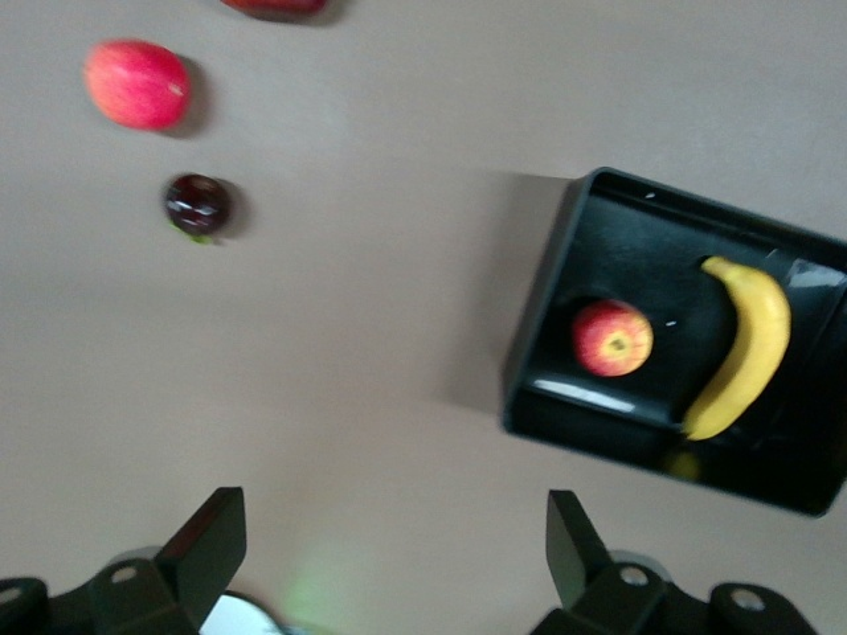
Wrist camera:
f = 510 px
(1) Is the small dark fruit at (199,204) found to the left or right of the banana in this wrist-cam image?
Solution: Left.
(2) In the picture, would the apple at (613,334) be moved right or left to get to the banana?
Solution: Right.
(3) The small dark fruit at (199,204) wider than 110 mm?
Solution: No.
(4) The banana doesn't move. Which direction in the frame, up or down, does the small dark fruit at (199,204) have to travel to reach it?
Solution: Down.
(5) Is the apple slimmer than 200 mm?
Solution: Yes.
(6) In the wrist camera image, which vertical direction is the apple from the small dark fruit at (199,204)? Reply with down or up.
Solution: Down.
